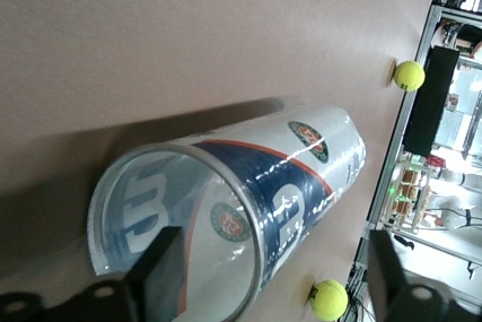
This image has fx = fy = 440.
Should the end effector go left or right so it's aligned with the can at pixel (246, 188)?
left

How much up-down offset separates the can at pixel (246, 188) from the TCP's approach line in the tool frame? Report lengths in m.
0.028 meters up

